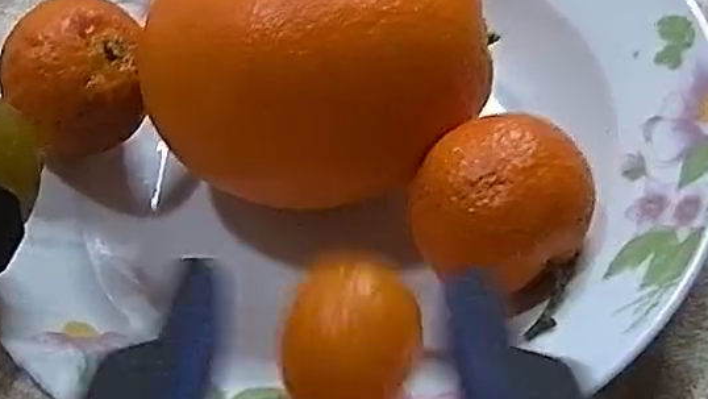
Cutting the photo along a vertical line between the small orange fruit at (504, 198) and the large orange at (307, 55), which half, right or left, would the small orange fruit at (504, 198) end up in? Right
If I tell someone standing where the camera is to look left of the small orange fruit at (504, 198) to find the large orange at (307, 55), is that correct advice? Yes
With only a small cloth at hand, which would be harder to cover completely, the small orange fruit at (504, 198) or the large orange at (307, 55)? The large orange
